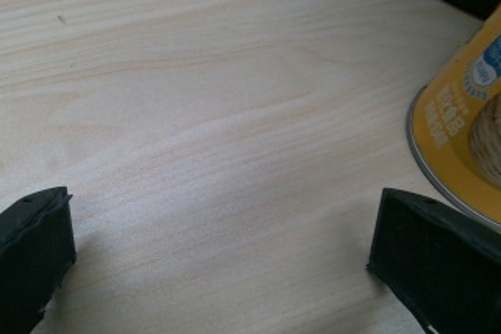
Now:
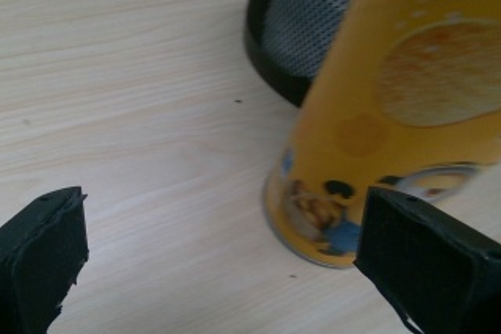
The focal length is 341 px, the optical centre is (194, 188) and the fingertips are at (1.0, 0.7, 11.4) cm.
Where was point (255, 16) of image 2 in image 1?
out of view
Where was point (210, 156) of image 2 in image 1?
[323, 67]
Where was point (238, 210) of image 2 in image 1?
[372, 146]
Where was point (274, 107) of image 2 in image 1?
[413, 3]
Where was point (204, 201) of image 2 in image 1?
[319, 130]
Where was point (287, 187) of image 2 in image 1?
[482, 106]
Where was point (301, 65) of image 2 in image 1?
out of view
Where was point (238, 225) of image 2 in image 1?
[373, 167]
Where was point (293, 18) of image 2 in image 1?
out of view
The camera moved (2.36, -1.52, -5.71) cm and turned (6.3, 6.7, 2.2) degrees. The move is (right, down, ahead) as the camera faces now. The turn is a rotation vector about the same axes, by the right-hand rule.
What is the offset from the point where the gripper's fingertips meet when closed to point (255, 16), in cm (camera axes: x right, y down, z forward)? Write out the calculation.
In image 1: out of view, so can't triangulate
Depth ≈ 25.0 cm
Right of the camera = (x − centre x) × depth ÷ focal length = (255 − 194) × 25.0 ÷ 341 = 4.5 cm
Down from the camera = (y − centre y) × depth ÷ focal length = (16 − 188) × 25.0 ÷ 341 = -12.6 cm
Offset = (right, down, depth) − fingertips = (4.5, -12.6, 25.0) − (1.0, 0.7, 11.4) = (3.5, -13.3, 13.6) cm
Would closing now pinch that exact spot? no
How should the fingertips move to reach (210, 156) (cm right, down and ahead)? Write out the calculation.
In image 1: (323, 67)
Lens distortion: small
Corrected for the turn = (323, 67) rotated by (-6.3, -6.7, -2.2) degrees = (272, 107)
Disparity in x = 272 − 210 = 62 px
Pixels from centre = 272 − 194 = 78 px
Depth = (focal length × move right − pixels from centre × move ahead) ÷ disparity = (341 × 2.36 − 78 × (-5.71)) ÷ 62 = (804.76 − (-445.38)) ÷ 62 = 1250.14 ÷ 62 = 20.2 cm
Right of the camera = (x − centre x) × depth ÷ focal length = (210 − 194) × 20.2 ÷ 341 = 0.9 cm
Down from the camera = (y − centre y) × depth ÷ focal length = (156 − 188) × 20.2 ÷ 341 = -1.9 cm
Offset = (right, down, depth) − fingertips = (0.9, -1.9, 20.2) − (1.0, 0.7, 11.4) = (-0.1, -2.6, 8.8) cm
Would closing now pinch that exact spot? no
